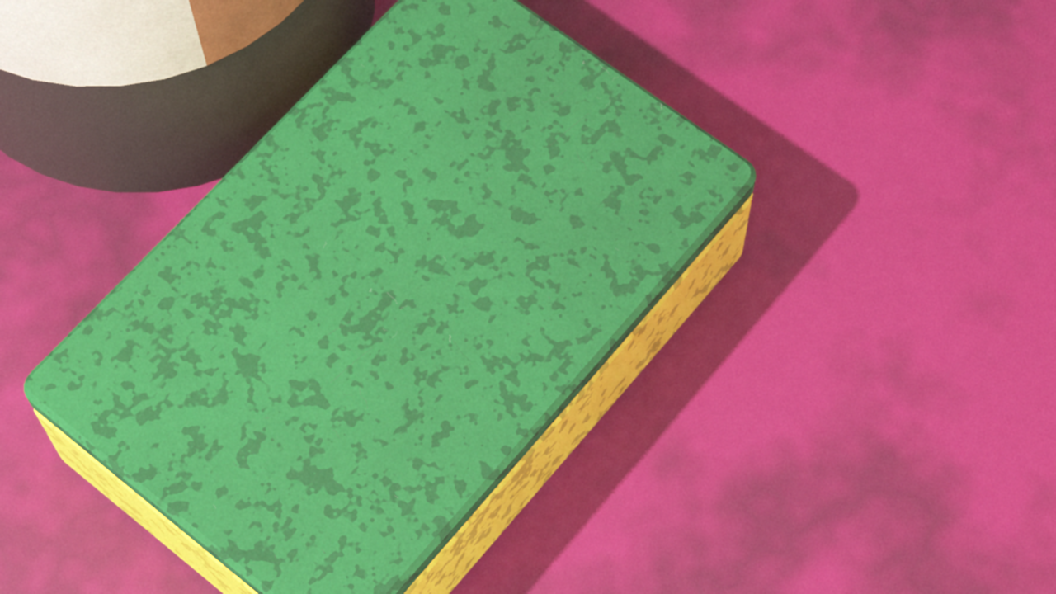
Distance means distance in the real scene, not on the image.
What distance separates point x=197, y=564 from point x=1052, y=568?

14.8 cm.

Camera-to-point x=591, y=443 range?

39.2 cm.

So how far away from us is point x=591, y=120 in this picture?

38.4 cm.

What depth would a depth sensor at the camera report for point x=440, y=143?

38.2 cm.

